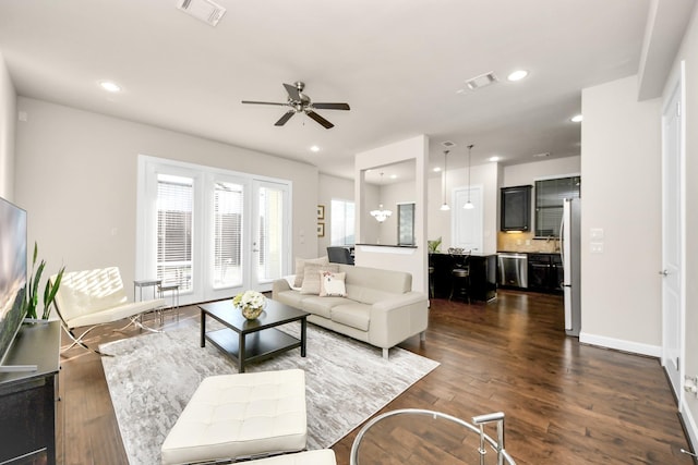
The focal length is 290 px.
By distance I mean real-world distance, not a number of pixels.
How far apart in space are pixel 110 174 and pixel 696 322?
20.2 ft

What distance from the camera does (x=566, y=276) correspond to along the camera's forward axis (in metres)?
3.63

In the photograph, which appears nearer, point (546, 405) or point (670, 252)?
point (546, 405)

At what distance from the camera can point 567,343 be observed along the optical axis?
3273 millimetres

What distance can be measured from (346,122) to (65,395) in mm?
4116

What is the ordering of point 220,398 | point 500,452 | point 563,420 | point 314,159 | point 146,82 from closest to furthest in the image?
point 500,452
point 220,398
point 563,420
point 146,82
point 314,159

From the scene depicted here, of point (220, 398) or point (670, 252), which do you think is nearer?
point (220, 398)

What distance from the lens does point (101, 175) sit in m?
4.07

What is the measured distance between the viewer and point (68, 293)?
9.95ft

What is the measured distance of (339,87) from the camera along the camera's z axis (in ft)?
10.7

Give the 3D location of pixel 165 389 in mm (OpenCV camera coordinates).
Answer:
(-1463, 1250, 2281)

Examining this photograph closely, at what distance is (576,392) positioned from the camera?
2.28 metres

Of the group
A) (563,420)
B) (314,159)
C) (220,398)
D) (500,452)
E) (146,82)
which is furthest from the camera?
(314,159)

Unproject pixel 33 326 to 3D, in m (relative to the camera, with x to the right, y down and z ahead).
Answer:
(-2.29, 0.68, 2.07)

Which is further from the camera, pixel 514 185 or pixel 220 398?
pixel 514 185

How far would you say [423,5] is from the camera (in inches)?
81.3

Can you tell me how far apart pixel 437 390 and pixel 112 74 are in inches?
173

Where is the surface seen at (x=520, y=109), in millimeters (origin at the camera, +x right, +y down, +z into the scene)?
(2286, -1640, 3812)

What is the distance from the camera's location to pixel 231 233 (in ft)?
18.0

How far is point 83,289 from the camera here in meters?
3.21

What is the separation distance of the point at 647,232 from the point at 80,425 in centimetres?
506

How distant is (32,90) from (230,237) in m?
3.12

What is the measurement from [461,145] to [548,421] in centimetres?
458
